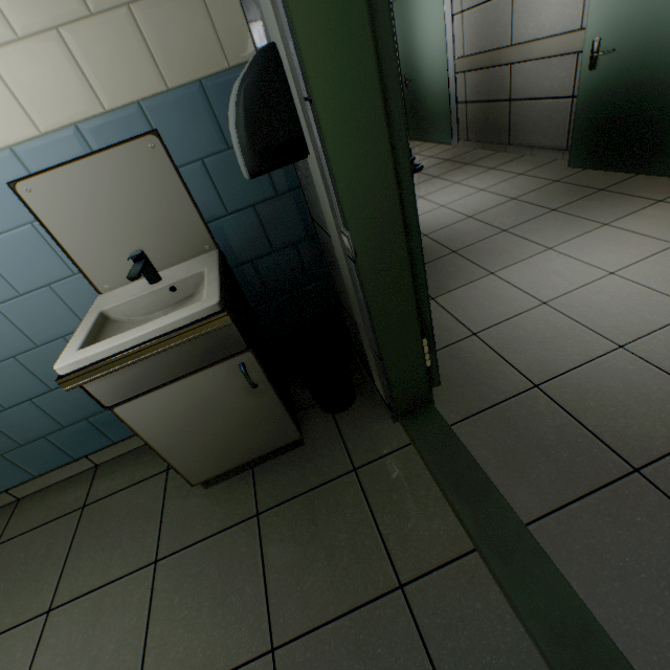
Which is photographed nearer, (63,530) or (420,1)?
(63,530)

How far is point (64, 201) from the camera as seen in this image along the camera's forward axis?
138 centimetres

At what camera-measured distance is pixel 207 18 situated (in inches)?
48.3

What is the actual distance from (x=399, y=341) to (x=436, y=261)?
1.69 m

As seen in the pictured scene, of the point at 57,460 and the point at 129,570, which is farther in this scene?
the point at 57,460

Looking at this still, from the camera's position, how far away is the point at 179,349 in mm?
1245

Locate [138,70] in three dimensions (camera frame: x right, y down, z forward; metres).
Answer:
(-0.73, -0.98, 1.25)

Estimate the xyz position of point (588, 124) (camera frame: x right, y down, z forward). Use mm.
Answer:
(2405, -1999, 3174)

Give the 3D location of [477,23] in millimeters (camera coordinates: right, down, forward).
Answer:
(1776, -3871, 4164)

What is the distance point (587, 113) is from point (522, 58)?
1201mm

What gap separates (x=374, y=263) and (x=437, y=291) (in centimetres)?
147

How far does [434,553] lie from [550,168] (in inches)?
165

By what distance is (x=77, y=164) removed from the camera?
133cm

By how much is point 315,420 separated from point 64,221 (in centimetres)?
150

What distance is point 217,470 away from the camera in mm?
1663

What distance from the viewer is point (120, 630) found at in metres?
1.36

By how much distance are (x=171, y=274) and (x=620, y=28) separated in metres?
3.89

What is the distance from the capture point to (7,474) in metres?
2.00

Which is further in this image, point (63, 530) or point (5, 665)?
point (63, 530)

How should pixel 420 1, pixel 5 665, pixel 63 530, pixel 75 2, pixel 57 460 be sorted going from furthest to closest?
pixel 420 1 > pixel 57 460 > pixel 63 530 > pixel 5 665 > pixel 75 2

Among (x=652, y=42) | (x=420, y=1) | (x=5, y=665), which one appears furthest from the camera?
(x=420, y=1)

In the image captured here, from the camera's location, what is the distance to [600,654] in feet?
3.10

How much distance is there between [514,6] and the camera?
3.64 m
